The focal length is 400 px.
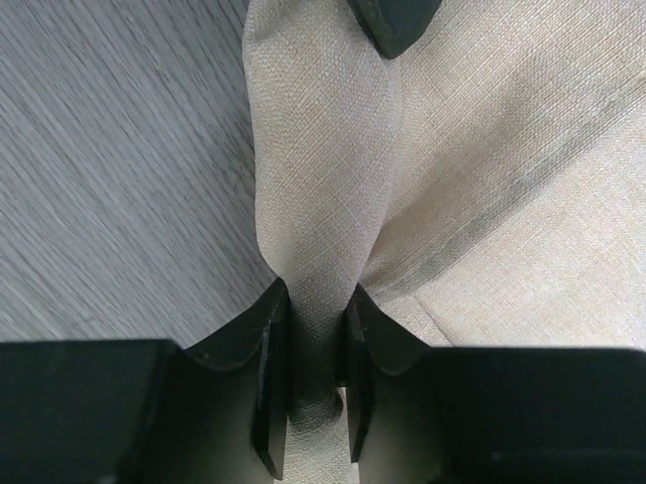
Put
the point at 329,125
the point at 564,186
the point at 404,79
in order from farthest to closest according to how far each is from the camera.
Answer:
the point at 564,186, the point at 404,79, the point at 329,125

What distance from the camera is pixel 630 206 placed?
162 mm

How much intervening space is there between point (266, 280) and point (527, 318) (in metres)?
0.116

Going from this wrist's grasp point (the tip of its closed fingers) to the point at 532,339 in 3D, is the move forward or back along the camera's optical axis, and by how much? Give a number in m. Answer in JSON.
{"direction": "forward", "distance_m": 0.029}

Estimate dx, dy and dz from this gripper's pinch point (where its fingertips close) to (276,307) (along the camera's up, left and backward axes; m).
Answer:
(0.000, 0.011, 0.041)

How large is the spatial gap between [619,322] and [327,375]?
0.151m

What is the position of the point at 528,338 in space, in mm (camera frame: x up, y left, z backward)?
(-44, -92, -178)

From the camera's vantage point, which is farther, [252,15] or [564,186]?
[564,186]

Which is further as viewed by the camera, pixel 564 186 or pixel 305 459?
pixel 564 186

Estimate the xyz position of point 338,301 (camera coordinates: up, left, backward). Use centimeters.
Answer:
(-1.8, -0.4, -11.8)

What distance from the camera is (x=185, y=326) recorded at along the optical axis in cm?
15.2

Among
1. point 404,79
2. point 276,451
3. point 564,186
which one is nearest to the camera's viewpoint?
point 276,451

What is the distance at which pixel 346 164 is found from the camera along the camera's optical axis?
0.110m

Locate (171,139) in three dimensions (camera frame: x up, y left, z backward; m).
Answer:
(0.033, 0.050, -0.129)

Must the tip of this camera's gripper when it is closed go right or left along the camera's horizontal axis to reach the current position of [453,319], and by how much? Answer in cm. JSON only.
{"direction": "right", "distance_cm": 5.8}

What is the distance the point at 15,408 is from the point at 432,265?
0.461 feet

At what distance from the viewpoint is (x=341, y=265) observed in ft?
0.383

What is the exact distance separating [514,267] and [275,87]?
121mm

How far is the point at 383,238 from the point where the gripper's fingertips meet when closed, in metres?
0.031

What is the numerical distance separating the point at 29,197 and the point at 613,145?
8.33 inches

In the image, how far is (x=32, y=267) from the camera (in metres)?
0.136

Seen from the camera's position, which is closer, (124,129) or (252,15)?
(252,15)

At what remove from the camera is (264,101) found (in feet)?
0.355

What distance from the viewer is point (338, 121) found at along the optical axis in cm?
10.7

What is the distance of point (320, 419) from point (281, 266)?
4.8cm

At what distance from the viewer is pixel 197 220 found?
0.455 feet

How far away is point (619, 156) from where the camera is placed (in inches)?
6.06
